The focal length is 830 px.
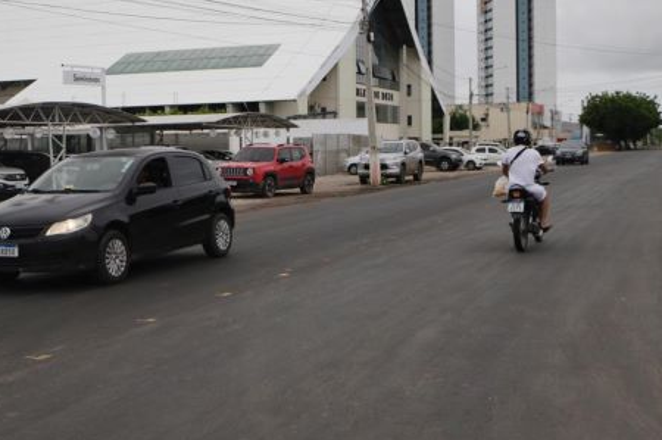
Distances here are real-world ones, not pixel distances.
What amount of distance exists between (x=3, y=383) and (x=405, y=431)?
2.72m

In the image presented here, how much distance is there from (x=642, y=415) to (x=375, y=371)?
5.53 ft

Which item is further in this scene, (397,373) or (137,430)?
(397,373)

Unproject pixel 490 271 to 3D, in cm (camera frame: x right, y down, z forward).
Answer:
(189, 61, 989)

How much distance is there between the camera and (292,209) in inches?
847

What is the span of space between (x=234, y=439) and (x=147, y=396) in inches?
38.1

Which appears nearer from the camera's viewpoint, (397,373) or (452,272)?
(397,373)

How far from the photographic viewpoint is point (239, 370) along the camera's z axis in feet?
18.6

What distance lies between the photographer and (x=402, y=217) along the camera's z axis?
17.8m

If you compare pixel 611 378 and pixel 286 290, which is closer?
pixel 611 378

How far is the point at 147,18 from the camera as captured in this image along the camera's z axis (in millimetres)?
71844

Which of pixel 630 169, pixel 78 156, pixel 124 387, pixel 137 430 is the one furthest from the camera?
pixel 630 169

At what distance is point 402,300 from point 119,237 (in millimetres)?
3452

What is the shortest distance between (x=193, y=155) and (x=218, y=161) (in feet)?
76.6

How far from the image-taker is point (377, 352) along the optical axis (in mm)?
6109

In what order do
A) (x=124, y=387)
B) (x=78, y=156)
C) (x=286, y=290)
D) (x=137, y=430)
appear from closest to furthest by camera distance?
(x=137, y=430)
(x=124, y=387)
(x=286, y=290)
(x=78, y=156)

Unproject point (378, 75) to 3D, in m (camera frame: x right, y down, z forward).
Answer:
(4.39, -13.26, 75.84)

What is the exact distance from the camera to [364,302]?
26.4ft

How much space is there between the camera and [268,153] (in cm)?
2738

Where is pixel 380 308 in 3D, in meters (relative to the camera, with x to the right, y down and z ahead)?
(0.46, 0.82, 7.73)

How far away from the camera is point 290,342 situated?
6445 millimetres

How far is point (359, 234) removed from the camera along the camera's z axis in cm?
1426

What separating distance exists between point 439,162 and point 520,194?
129ft
